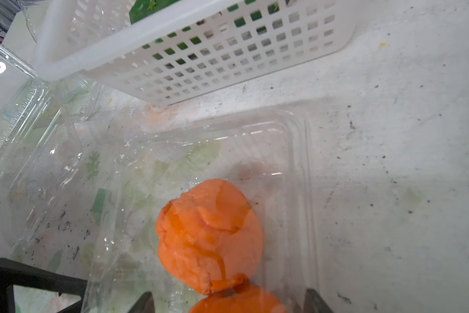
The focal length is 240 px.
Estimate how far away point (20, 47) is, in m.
0.49
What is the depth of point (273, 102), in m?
0.20
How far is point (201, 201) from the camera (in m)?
0.15
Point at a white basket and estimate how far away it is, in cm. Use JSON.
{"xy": [276, 16], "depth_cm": 14.5}
